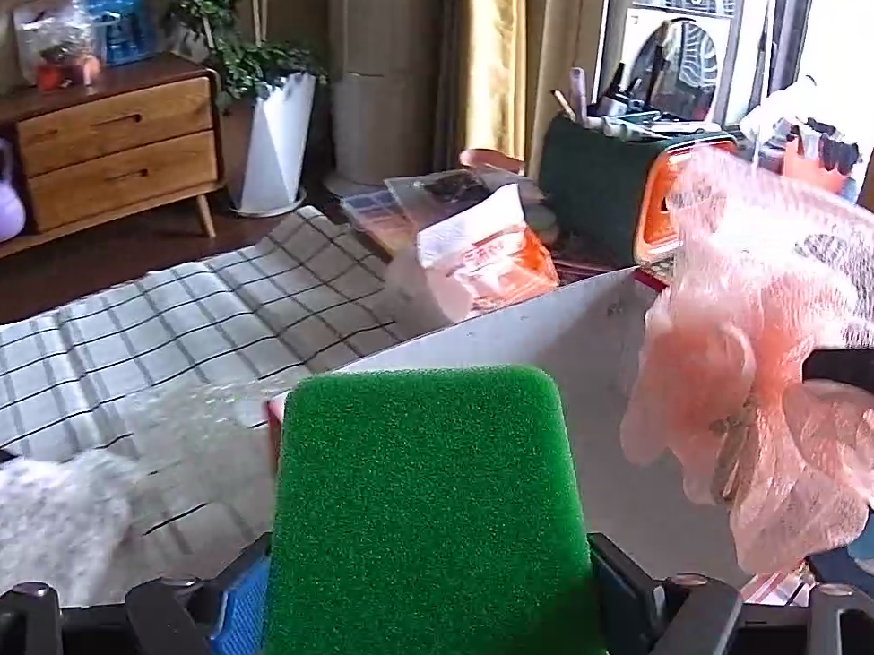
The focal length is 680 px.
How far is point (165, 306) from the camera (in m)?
0.594
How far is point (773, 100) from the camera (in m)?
2.501
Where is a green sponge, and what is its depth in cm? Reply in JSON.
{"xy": [428, 551], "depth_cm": 12.9}
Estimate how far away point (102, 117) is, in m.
1.402
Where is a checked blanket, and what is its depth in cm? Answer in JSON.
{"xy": [82, 345], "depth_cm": 54.3}
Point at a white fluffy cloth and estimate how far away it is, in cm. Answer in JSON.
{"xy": [29, 515], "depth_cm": 28.6}
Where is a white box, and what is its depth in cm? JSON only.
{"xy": [531, 345], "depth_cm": 43.6}
